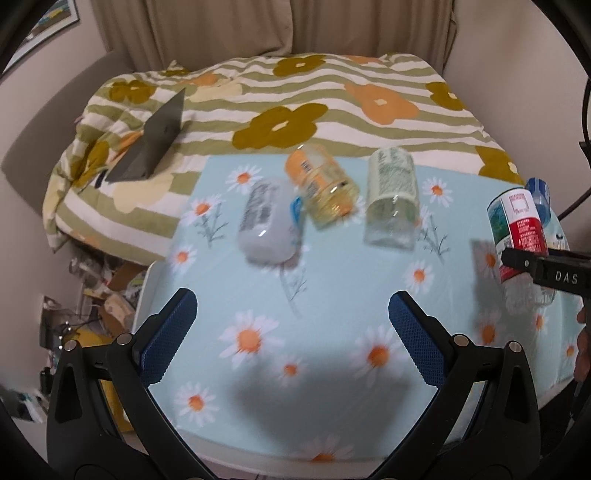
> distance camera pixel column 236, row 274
about 24 centimetres
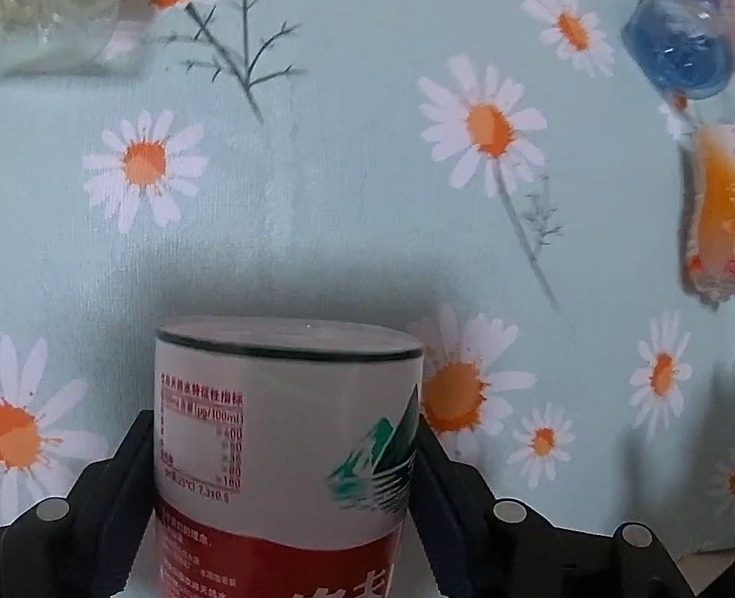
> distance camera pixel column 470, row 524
about 8 centimetres
